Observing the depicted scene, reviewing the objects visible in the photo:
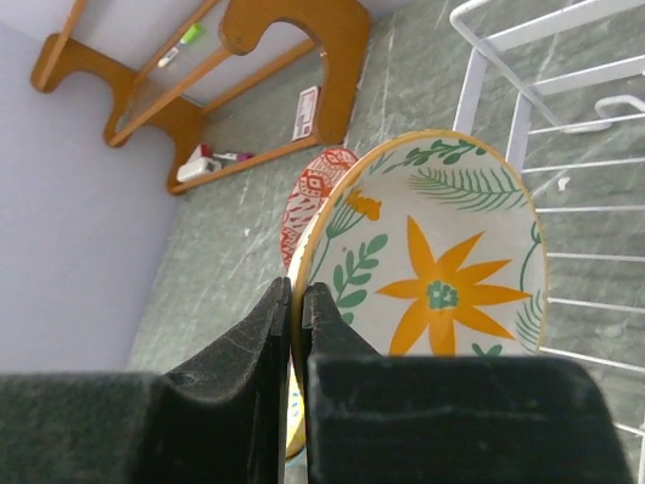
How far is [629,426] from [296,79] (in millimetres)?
588

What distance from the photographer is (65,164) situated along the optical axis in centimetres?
83.9

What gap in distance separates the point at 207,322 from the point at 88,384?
0.664 metres

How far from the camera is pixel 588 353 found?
0.278 metres

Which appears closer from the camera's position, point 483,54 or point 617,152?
point 483,54

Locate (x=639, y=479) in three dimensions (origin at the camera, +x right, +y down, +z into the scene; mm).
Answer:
(159, 119, 241)

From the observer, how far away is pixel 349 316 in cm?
17.9

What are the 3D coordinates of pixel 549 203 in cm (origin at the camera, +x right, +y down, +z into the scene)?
(15.6, -2.6, 32.8)

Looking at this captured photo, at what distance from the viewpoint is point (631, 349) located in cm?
26.1

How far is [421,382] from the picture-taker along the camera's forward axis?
34mm

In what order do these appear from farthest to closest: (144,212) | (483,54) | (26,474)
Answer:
(144,212)
(483,54)
(26,474)

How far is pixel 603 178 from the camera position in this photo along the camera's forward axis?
0.304 meters

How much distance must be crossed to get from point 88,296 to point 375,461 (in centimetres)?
94.0

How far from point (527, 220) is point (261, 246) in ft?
1.512

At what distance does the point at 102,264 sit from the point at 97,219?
0.083 meters

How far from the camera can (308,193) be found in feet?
1.469

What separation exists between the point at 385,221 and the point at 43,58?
0.826 meters

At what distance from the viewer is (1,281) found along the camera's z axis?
78.6 centimetres

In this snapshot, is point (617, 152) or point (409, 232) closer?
point (409, 232)

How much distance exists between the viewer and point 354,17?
0.568 metres

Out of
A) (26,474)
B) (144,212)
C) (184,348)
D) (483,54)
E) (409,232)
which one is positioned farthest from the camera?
(144,212)

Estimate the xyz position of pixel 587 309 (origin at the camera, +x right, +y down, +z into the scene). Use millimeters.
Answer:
(159, 40, 286)

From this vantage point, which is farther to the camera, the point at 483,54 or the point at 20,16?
the point at 20,16
